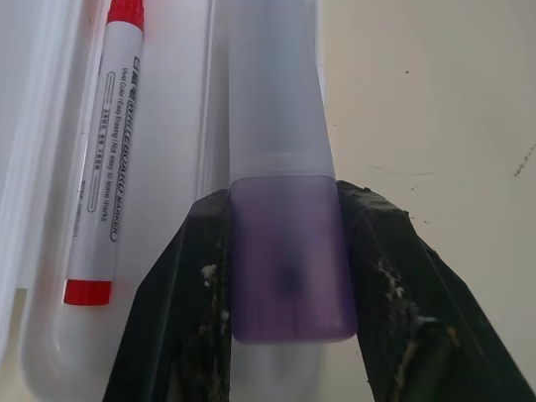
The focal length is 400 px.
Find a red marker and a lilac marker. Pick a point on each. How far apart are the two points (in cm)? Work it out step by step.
Red marker: pixel (103, 188), depth ≈ 12.6 cm
Lilac marker: pixel (292, 290), depth ≈ 7.8 cm
Offset in the image plane ≈ 5.8 cm
Depth offset = 12.6 − 7.8 = 4.8 cm
Distance = √(offset in the image plane² + depth offset²) = √(5.8² + 4.8²) = 7.5 cm
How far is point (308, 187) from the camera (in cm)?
9.0
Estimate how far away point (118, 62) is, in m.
0.135
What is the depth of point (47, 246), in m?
0.127
